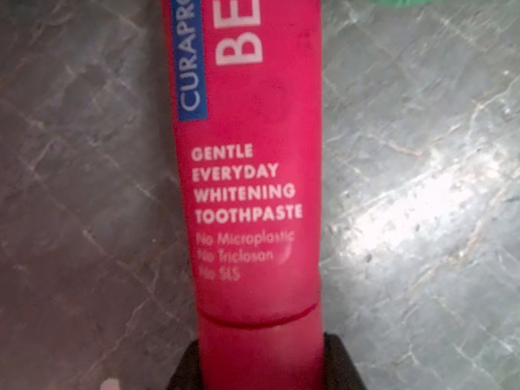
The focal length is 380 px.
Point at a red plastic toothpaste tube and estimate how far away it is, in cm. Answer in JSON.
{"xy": [239, 8], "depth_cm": 7.7}
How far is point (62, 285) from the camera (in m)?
0.103
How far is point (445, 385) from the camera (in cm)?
11.0
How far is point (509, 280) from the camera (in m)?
0.107
